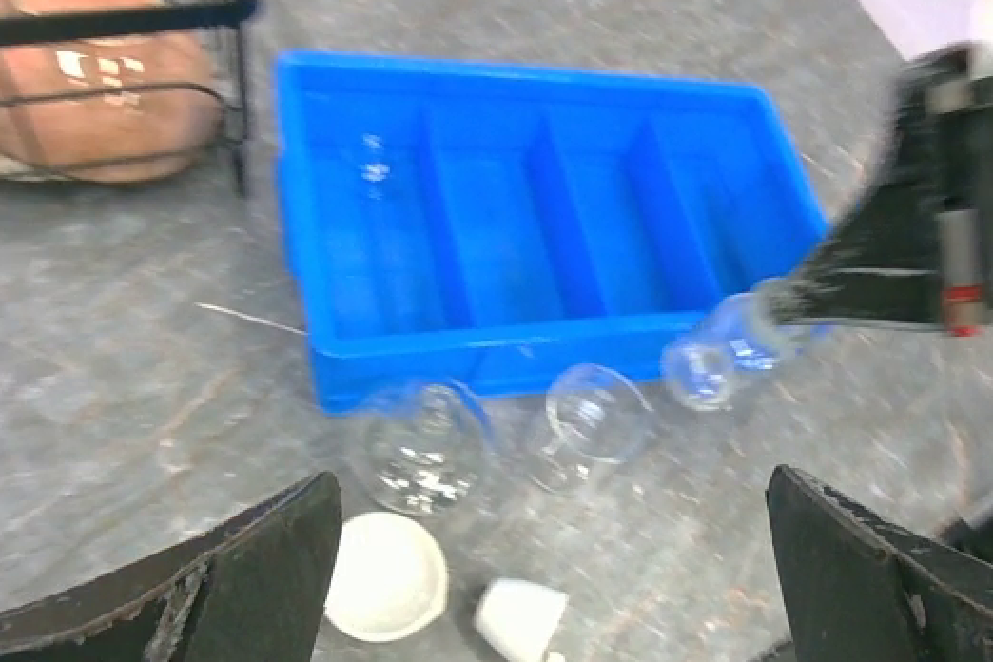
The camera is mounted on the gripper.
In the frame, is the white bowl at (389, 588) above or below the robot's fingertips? below
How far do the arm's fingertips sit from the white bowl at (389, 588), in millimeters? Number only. 262
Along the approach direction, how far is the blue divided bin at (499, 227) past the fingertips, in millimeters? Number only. 340
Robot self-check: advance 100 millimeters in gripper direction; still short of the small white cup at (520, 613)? no
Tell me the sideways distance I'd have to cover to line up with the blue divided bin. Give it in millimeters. 41 to the left
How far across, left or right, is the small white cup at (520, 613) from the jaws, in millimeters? 20 to the left
